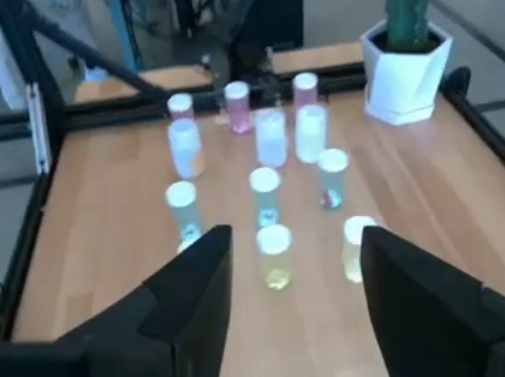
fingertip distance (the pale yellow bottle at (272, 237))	26.0 centimetres
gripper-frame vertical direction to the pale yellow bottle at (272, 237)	down
